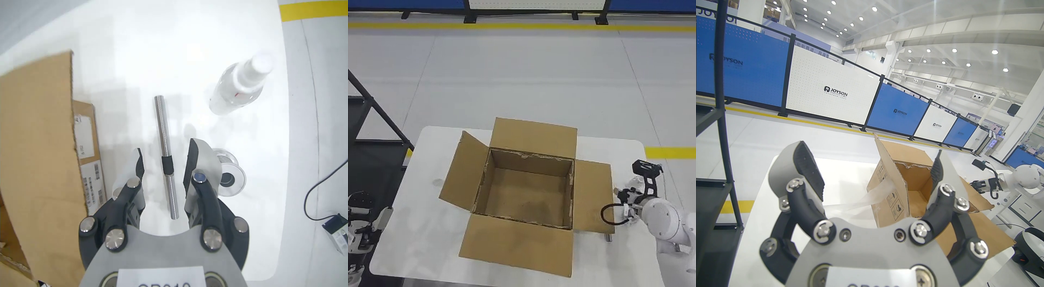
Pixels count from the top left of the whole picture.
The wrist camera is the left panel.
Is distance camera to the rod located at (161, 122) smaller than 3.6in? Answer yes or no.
no
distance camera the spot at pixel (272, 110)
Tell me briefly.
7.8in or so.
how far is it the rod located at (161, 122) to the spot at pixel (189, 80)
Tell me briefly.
Best guess: 3.3in.
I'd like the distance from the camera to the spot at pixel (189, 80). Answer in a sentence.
It's 8.5in away.
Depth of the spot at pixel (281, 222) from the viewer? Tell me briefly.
Around 8.5in.
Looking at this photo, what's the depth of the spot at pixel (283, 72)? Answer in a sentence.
The depth is 7.3in.
